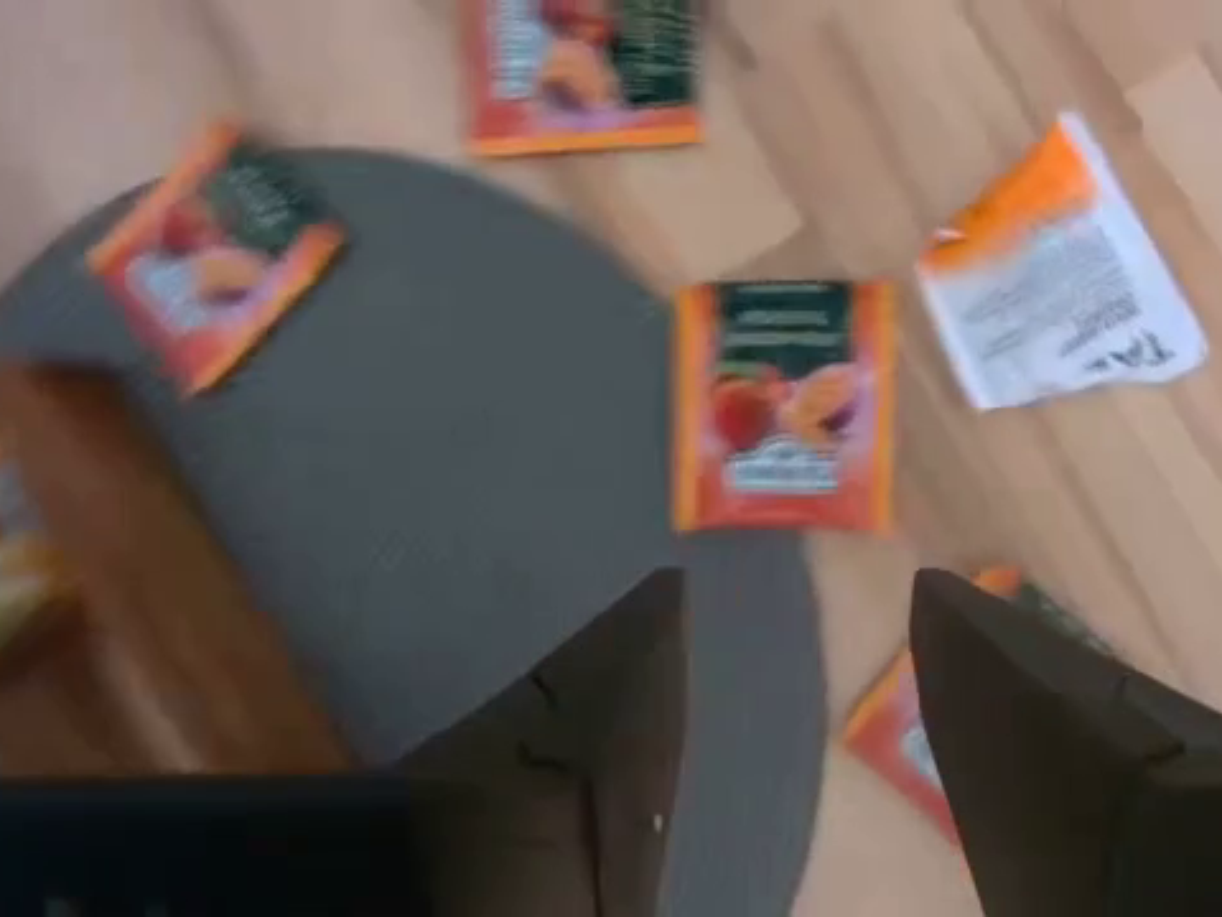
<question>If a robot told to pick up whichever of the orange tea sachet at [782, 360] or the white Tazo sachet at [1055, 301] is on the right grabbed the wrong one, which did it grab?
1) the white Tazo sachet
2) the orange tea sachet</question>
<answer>2) the orange tea sachet</answer>
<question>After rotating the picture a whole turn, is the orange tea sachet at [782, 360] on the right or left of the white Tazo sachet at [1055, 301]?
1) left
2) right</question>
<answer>1) left</answer>
